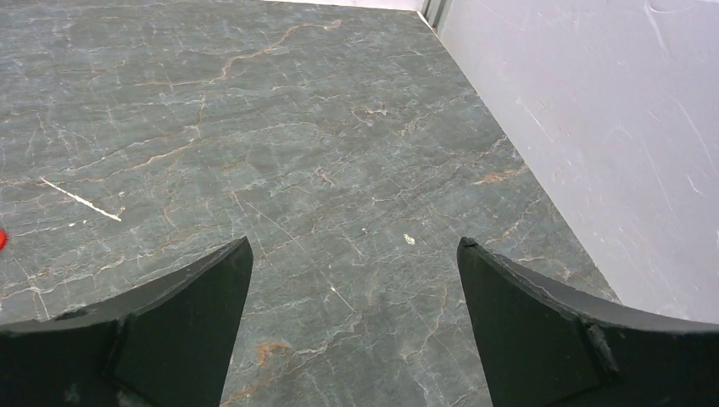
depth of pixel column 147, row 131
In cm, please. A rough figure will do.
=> 29 centimetres
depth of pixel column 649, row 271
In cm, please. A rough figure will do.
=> 28 centimetres
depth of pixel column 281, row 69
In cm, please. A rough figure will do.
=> 38 centimetres
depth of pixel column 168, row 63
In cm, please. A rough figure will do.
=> 35 centimetres
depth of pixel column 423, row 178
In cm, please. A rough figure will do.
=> 32 centimetres
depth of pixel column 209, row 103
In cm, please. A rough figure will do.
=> 33 centimetres
